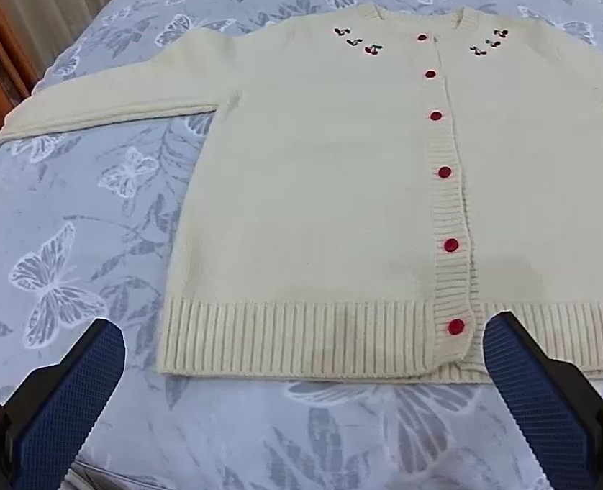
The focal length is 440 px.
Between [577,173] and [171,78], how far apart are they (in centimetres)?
53.4

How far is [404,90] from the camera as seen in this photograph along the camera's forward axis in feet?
1.663

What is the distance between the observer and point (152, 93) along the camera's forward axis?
560mm

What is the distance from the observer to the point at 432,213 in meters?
0.391

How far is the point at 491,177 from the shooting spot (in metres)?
0.408

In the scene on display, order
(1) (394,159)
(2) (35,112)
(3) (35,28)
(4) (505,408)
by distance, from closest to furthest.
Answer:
(4) (505,408), (1) (394,159), (2) (35,112), (3) (35,28)

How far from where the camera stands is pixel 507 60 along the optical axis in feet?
1.728

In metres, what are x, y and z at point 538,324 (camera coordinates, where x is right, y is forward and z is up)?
(0.192, 0.323, -0.070)

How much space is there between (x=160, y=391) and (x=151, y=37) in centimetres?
59.3

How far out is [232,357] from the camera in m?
0.342

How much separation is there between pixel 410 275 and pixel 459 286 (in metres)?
0.042

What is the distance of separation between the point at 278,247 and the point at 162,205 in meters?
0.142

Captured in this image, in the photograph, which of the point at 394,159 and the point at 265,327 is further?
the point at 394,159

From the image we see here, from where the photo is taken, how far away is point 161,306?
38.1 cm

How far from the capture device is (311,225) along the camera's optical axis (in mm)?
402

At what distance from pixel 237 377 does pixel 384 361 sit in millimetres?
115

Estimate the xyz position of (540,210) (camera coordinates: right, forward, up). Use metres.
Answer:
(0.228, 0.380, 0.027)

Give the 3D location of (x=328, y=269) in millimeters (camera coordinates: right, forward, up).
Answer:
(23, 377, -21)

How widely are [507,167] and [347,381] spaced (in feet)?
0.872

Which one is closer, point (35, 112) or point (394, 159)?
point (394, 159)

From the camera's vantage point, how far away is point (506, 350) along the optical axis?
0.347 ft

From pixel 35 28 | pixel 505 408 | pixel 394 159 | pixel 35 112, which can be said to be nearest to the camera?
pixel 505 408
